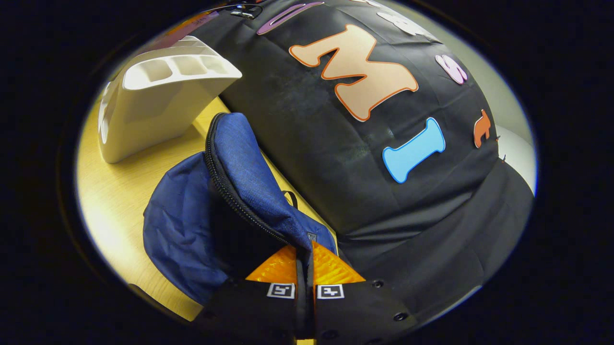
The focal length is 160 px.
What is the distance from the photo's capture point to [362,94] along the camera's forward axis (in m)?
0.383

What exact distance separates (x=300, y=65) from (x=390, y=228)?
781 millimetres

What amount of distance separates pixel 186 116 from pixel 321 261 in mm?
303

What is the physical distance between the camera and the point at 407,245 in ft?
2.010

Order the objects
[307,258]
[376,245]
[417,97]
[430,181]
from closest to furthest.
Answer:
1. [307,258]
2. [417,97]
3. [430,181]
4. [376,245]

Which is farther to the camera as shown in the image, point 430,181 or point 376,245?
point 376,245

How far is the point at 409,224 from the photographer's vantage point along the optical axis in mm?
553

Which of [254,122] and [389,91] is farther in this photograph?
[254,122]

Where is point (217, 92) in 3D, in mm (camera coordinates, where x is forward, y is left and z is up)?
(190, 153, 164)

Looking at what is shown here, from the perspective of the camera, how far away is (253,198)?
4.03 inches

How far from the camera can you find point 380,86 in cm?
35.8

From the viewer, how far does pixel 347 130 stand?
0.442 meters

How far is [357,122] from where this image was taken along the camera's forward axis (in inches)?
16.83

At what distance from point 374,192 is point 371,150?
0.584 feet

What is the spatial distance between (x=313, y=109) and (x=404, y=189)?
455 mm

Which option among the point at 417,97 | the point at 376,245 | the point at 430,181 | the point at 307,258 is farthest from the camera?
the point at 376,245

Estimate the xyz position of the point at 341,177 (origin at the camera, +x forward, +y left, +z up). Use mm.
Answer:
(509, -114, 0)

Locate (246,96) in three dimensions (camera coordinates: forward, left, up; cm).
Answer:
(42.8, 20.8, 31.4)

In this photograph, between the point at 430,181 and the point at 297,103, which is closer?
the point at 297,103

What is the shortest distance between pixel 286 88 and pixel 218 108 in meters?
0.236

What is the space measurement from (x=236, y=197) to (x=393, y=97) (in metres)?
0.522

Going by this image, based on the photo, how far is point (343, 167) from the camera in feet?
1.623

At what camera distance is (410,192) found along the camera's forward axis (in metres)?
0.504
